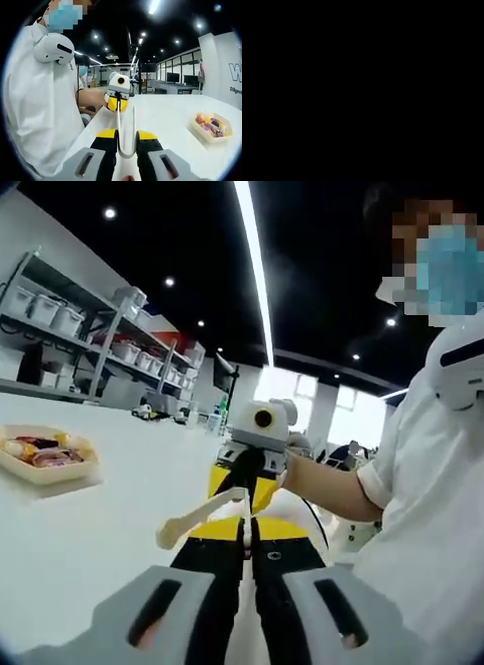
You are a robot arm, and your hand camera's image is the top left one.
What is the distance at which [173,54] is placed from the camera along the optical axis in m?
3.66

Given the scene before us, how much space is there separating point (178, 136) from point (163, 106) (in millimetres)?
263

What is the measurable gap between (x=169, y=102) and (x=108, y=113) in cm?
41.4

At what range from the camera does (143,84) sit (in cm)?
392.4

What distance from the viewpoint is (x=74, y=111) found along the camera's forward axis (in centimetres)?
22.7

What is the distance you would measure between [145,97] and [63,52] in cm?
60.4

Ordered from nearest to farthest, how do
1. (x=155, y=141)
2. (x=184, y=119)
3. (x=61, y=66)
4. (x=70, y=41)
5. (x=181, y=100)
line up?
(x=155, y=141), (x=70, y=41), (x=61, y=66), (x=184, y=119), (x=181, y=100)

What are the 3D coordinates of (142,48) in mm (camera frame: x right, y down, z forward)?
(916, -2491, 3716)

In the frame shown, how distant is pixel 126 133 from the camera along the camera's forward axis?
213 millimetres

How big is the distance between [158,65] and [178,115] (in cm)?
620.7

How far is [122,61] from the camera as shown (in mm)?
5099

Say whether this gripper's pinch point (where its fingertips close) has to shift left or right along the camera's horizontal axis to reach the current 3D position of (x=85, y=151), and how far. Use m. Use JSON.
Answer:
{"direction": "left", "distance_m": 0.044}

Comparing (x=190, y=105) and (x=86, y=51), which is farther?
(x=86, y=51)

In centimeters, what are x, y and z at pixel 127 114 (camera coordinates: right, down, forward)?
(1.0, 8.9, 34.2)

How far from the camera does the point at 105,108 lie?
403 mm

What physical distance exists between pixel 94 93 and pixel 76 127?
20.7 cm

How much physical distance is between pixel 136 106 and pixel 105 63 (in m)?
5.57

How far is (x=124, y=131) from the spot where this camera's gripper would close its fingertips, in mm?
115

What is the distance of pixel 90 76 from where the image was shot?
5463 millimetres

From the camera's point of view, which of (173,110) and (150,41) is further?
(150,41)

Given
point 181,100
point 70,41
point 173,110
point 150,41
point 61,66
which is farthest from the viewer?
point 150,41

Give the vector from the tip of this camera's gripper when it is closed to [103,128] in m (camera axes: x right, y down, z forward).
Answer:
(-0.081, 0.056, 0.107)

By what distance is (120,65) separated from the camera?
5.04m

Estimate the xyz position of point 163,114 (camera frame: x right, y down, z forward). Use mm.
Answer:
(172, 91, 323)

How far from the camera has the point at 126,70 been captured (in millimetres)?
4932

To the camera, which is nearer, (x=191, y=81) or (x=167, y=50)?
(x=191, y=81)

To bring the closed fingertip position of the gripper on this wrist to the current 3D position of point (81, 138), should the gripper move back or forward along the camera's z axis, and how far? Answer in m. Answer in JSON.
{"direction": "forward", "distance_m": 0.045}
